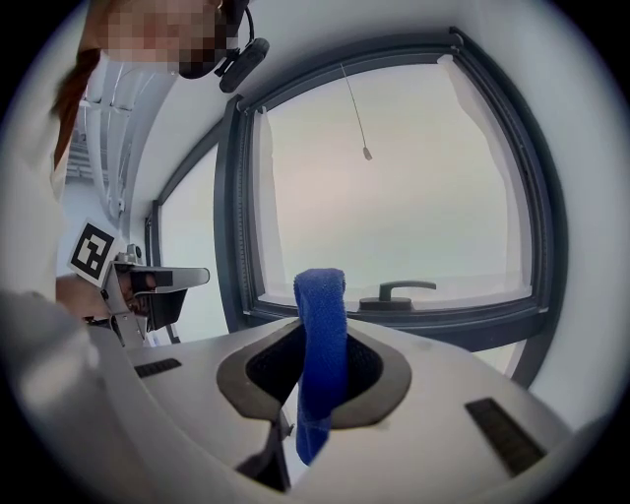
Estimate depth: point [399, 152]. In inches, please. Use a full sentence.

In camera coordinates, point [399, 152] has a depth of 11.8 in.

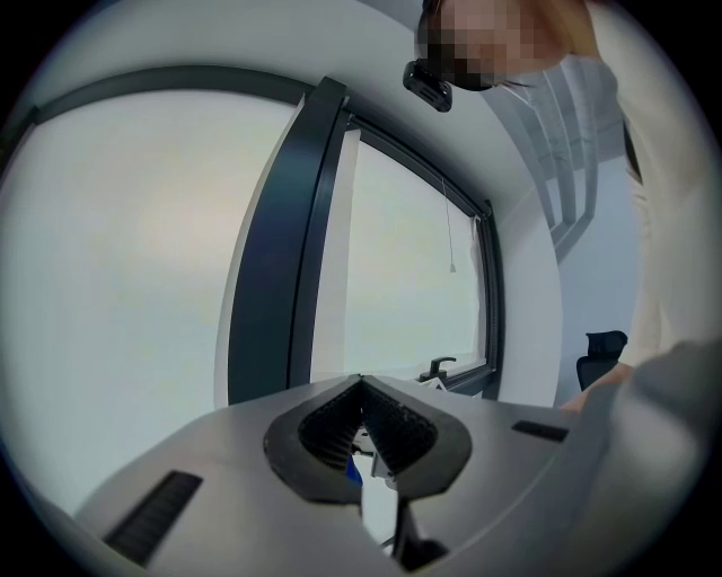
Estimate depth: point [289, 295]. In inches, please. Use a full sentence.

In camera coordinates, point [289, 295] has a depth of 8.7 in.

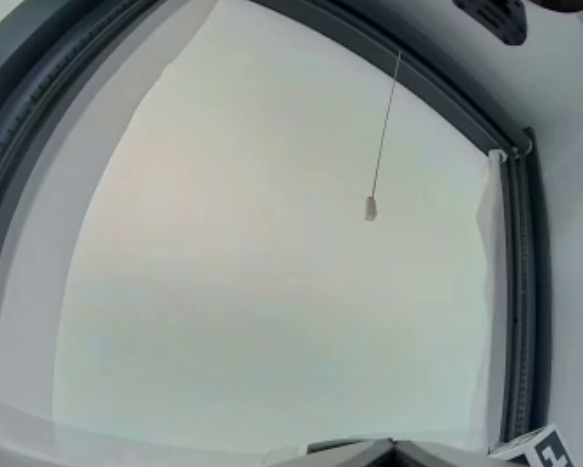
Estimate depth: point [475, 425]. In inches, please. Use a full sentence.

In camera coordinates, point [475, 425] has a depth of 12.5 in.

